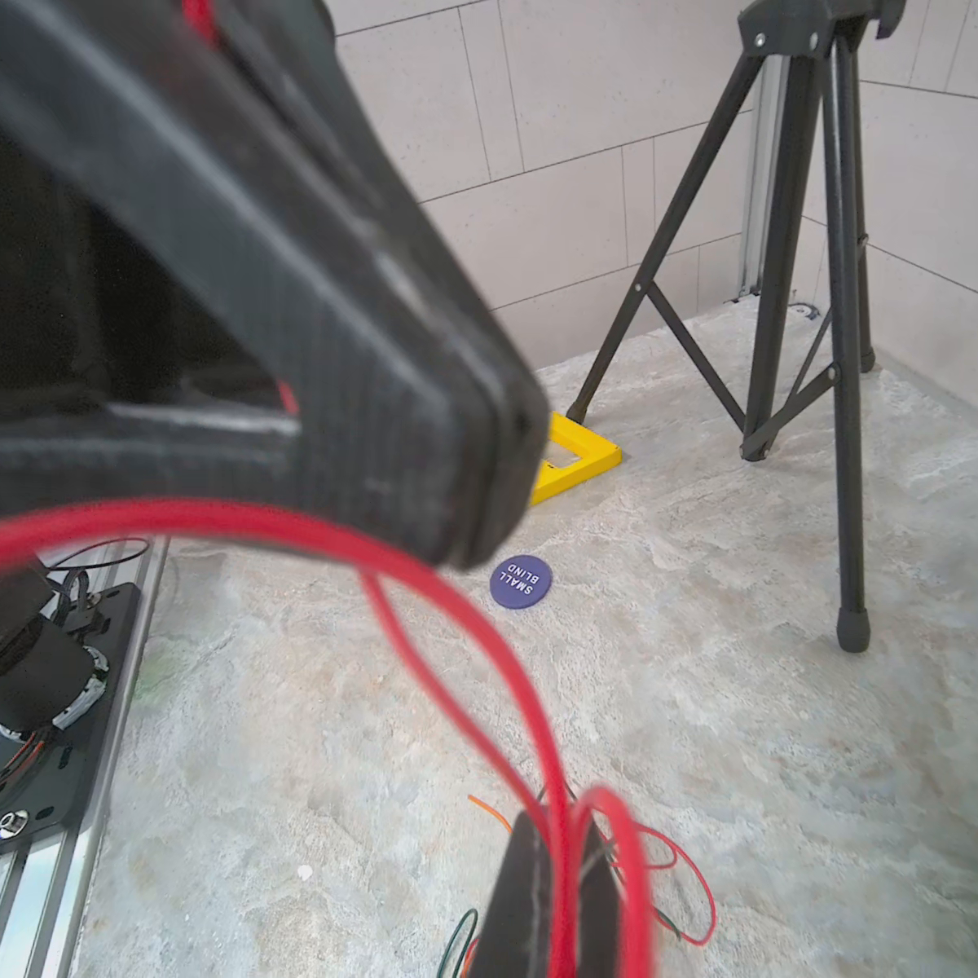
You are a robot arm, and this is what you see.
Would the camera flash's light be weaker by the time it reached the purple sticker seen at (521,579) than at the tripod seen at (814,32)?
Yes.
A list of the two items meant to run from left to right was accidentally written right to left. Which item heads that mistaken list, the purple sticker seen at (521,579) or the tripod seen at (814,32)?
The tripod.
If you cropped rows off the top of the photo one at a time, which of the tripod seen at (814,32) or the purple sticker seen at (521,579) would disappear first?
The tripod.
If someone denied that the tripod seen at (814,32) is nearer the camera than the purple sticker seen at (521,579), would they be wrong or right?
Wrong.
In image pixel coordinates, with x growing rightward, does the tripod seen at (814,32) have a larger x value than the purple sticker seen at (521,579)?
Yes.
